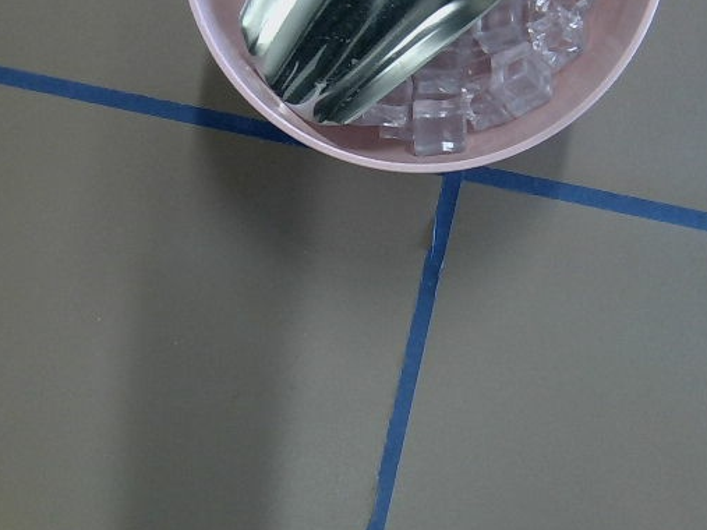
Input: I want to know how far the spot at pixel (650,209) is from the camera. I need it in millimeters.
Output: 362 mm
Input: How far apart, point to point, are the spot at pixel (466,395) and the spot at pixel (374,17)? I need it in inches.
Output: 8.2 in
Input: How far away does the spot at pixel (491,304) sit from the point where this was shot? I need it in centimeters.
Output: 36.4 cm
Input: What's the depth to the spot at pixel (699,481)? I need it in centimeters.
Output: 36.8 cm
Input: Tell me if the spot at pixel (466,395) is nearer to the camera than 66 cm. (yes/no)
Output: Yes
